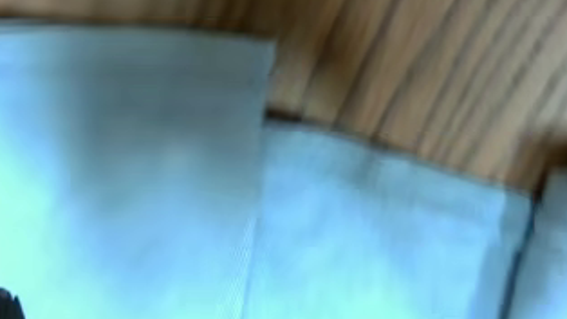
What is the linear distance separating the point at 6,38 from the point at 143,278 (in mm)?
74

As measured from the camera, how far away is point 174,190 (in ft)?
0.510

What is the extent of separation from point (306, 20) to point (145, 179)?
0.194 feet

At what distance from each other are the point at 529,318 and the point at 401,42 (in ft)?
0.261

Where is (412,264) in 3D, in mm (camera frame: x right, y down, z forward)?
(36, 29, 163)

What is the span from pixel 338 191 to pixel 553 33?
0.065m

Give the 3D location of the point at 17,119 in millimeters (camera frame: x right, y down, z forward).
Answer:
(-66, -10, 145)

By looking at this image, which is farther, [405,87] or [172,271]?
[172,271]

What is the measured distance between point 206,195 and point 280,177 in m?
0.020

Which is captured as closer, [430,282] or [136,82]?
[136,82]

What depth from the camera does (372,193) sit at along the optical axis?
153mm

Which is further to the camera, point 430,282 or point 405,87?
point 430,282

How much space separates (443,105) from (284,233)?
5.4 centimetres

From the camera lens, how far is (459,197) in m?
0.153

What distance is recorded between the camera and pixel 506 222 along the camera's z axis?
0.511ft

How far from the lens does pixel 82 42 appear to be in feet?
0.448

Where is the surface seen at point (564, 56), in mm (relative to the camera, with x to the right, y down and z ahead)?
(67, -24, 135)

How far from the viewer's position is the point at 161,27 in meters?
0.135

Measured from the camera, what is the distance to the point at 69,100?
0.469ft

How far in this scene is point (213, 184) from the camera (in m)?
0.154

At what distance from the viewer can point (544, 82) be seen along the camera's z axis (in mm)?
139
